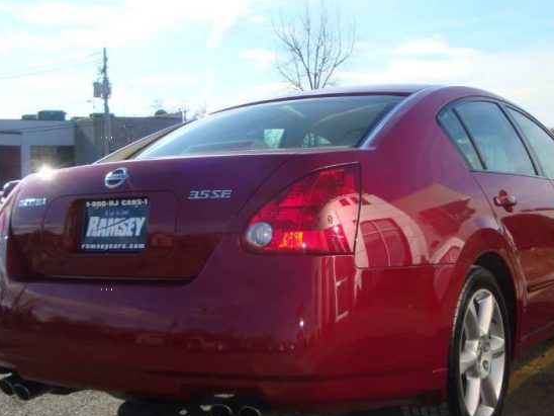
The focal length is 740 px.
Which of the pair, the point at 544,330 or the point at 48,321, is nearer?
the point at 48,321

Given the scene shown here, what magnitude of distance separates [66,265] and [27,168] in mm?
67859

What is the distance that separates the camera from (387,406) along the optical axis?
2.66 m

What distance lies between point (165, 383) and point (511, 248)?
5.81ft

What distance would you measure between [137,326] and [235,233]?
1.53 feet

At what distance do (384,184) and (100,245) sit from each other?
1.10 m

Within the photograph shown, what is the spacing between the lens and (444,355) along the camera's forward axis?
9.19 feet

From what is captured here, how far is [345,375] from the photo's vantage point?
249cm

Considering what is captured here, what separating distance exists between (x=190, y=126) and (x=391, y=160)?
1426 millimetres

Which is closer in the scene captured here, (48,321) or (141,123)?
(48,321)

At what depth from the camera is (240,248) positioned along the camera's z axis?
2.53 meters

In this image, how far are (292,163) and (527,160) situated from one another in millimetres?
2086

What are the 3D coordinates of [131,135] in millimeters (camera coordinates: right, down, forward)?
(-11894, -5955, 61503)

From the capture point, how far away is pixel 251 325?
243cm

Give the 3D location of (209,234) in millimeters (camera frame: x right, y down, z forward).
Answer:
(-234, 92, 2590)

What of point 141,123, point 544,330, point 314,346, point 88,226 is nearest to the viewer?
point 314,346

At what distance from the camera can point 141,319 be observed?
2571 millimetres

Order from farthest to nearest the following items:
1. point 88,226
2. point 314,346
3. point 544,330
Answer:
point 544,330 → point 88,226 → point 314,346

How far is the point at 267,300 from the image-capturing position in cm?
244

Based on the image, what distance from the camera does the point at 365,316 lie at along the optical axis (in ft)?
8.33

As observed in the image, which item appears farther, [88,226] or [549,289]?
[549,289]

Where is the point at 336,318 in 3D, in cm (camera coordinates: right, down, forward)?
(20, 37, 246)

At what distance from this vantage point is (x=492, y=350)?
3284 mm
